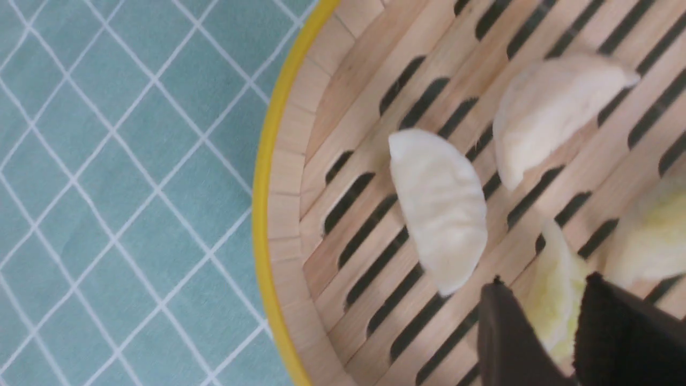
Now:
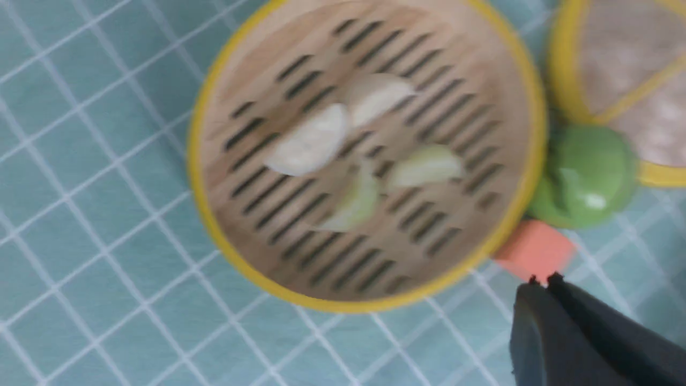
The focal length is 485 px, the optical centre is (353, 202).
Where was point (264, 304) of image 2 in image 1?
out of view
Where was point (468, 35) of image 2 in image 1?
out of view
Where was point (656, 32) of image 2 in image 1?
out of view
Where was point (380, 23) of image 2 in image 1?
out of view
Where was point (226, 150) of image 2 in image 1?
[323, 229]
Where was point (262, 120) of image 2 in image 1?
[368, 174]
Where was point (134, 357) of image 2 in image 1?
out of view
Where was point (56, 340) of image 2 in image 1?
out of view
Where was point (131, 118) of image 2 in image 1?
[215, 193]
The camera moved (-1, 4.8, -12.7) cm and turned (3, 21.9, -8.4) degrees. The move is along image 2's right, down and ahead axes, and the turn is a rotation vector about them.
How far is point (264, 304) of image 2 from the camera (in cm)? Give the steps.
In image 1: out of view, so can't triangulate
Depth ≈ 34.6 cm
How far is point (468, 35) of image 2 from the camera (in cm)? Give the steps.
In image 1: out of view, so can't triangulate
Depth ≈ 31.1 cm
